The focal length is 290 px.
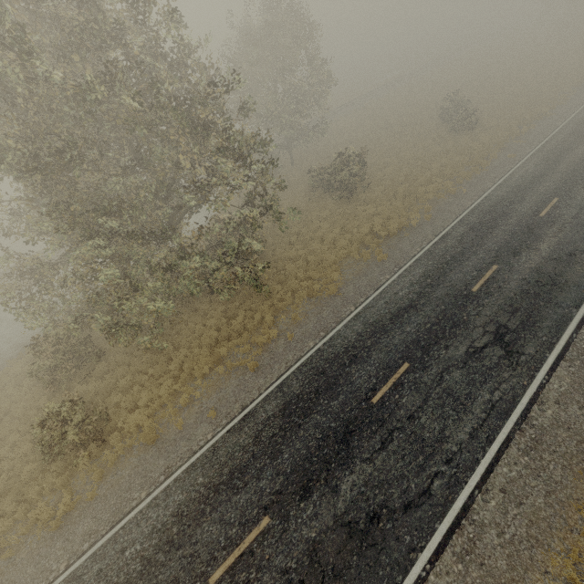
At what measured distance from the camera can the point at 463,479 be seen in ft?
28.9

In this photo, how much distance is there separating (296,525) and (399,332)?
324 inches

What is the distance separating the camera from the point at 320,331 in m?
14.6

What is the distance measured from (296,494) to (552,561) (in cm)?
674

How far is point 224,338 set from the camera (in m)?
16.0

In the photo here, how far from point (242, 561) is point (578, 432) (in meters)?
11.0

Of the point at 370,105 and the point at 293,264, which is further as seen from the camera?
the point at 370,105

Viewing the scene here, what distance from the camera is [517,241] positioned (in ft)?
50.6

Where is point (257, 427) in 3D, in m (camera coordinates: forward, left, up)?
(11.57, 1.36, -5.37)

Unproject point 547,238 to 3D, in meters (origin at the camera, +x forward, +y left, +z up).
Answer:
(15.04, -13.18, 2.75)

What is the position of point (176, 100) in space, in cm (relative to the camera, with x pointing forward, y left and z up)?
(1172, 463, 767)

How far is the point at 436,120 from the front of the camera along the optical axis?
32.1 meters

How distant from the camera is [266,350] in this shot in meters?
14.6

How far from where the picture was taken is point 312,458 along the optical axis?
33.4 feet

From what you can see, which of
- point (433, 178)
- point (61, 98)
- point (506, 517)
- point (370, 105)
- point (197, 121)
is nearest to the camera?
point (506, 517)

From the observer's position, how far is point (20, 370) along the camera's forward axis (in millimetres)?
18219

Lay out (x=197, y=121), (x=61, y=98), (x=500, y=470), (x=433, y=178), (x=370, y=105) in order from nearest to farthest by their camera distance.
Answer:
(x=500, y=470), (x=61, y=98), (x=197, y=121), (x=433, y=178), (x=370, y=105)

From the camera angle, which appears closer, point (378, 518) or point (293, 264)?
point (378, 518)

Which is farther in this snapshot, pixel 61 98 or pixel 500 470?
pixel 61 98

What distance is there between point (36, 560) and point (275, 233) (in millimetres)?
20179
